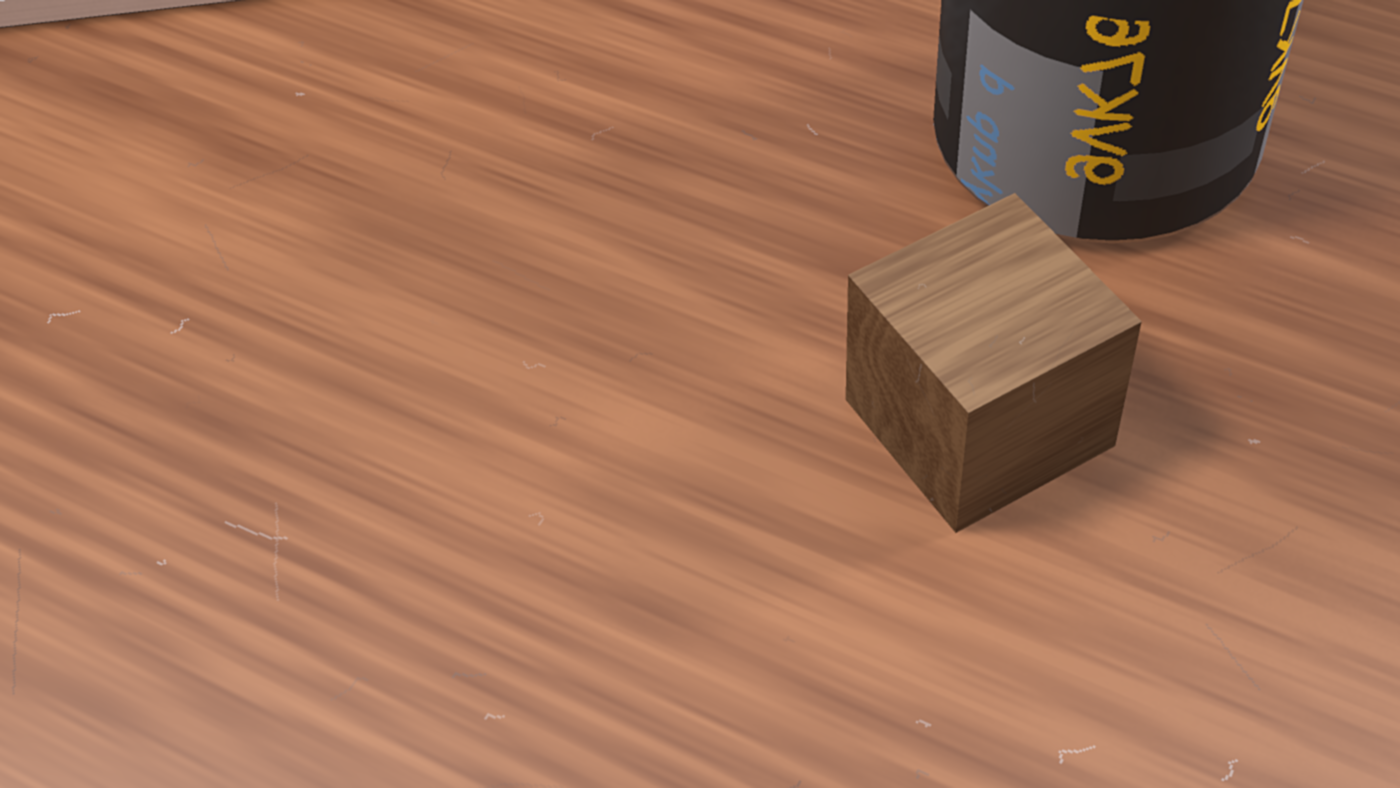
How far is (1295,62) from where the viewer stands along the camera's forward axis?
44.5 centimetres

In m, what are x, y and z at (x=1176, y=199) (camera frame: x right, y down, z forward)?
(0.100, -0.041, 0.399)

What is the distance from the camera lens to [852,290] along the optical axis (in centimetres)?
36.1

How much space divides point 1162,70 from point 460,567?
0.550ft

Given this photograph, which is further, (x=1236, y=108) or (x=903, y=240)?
(x=903, y=240)

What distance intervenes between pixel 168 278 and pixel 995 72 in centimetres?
18.6

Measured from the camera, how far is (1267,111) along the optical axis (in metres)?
0.399

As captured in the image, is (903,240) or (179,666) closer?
(179,666)

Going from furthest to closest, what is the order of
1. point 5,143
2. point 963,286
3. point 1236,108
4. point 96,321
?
1. point 5,143
2. point 96,321
3. point 1236,108
4. point 963,286

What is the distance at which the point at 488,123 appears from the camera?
44.6cm

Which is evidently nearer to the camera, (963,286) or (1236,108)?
(963,286)

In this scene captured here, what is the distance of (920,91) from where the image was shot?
1.461 ft

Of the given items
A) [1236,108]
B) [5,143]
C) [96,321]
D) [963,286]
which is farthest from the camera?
[5,143]

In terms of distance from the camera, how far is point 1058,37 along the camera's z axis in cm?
36.8

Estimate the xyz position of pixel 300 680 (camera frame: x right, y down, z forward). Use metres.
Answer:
(-0.075, 0.054, 0.356)

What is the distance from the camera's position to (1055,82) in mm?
377

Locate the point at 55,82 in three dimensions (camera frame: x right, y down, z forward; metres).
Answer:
(-0.157, -0.076, 0.462)

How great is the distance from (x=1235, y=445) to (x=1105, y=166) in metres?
0.063

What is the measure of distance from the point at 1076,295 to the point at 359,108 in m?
0.186

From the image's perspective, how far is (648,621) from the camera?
0.361m

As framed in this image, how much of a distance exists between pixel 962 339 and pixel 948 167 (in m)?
0.086

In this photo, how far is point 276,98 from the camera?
1.491ft
